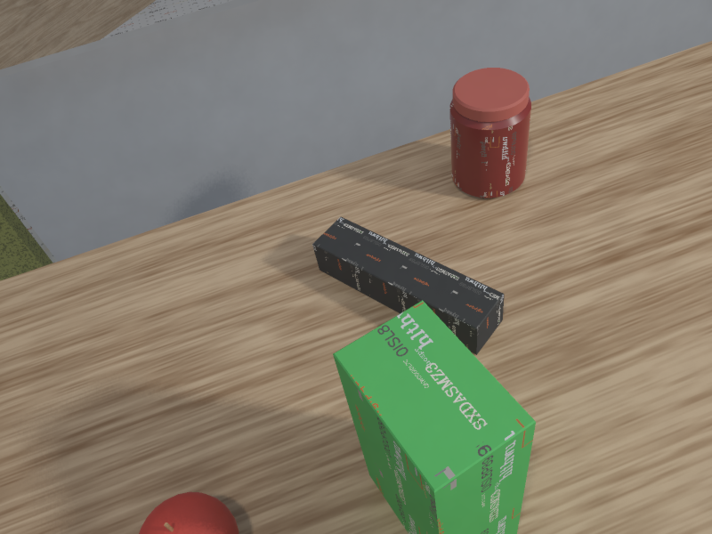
Tell me: the spot at pixel (515, 499) or the jar at (489, 132), which is nearer the camera? Format: JSON
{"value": "spot at pixel (515, 499)"}
Between the box at (409, 280) and the spot at pixel (408, 157), which is at greater depth? Format: JSON
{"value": "spot at pixel (408, 157)"}
Estimate the distance from the camera to the spot at pixel (426, 280). Answer in cm. Format: JSON
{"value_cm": 53.6}
For this image, determine the depth of the spot at pixel (389, 311). Answer in cm. Format: JSON
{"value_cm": 56.9}
What's the length of the vector from the spot at pixel (426, 280) to the spot at pixel (359, 117)? Answer in cm. Format: JSON
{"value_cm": 46.3}
Measure the box at (409, 280) to the jar at (489, 132), straight line. Answer in cm. Format: JSON
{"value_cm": 16.2}
Could you estimate how far the spot at pixel (269, 10) is from the camera? Answer in cm. Format: JSON
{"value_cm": 77.4}
